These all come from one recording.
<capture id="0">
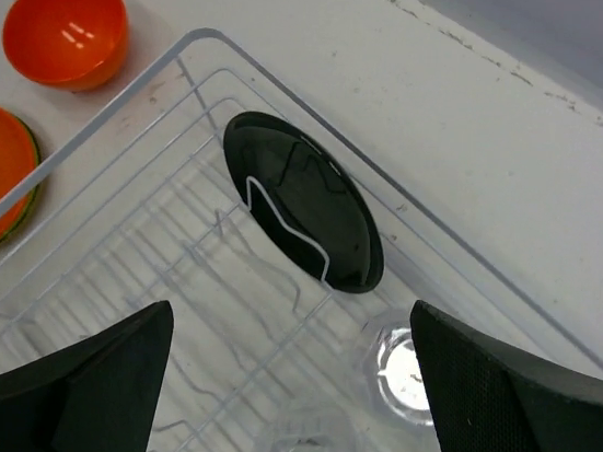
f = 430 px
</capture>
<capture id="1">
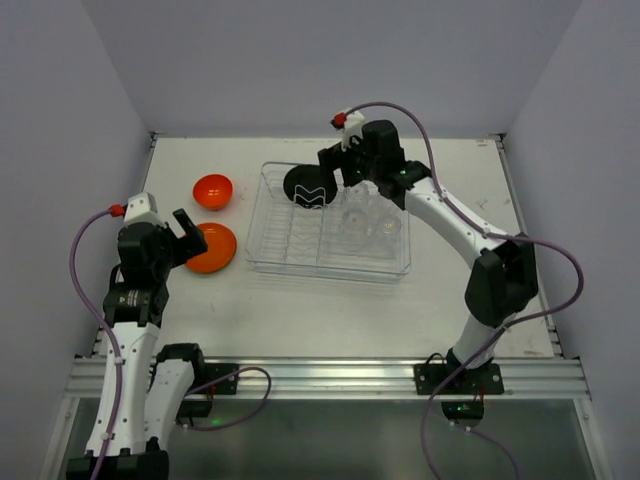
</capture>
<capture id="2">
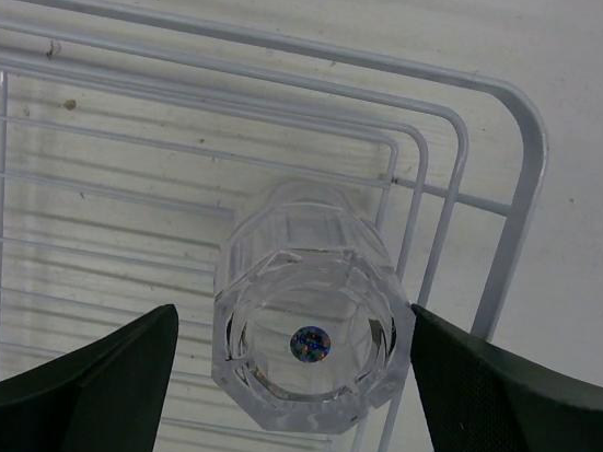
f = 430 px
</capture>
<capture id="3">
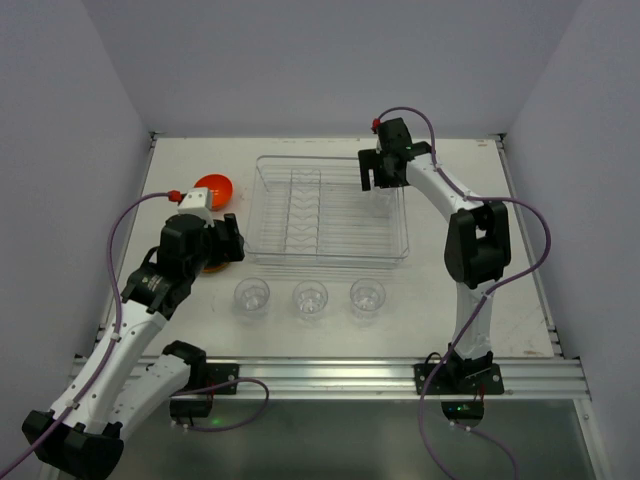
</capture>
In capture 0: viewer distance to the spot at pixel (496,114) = 0.393 meters
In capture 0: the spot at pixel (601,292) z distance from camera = 0.348 meters
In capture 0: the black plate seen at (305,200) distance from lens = 0.269 meters
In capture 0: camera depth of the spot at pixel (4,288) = 0.377 meters
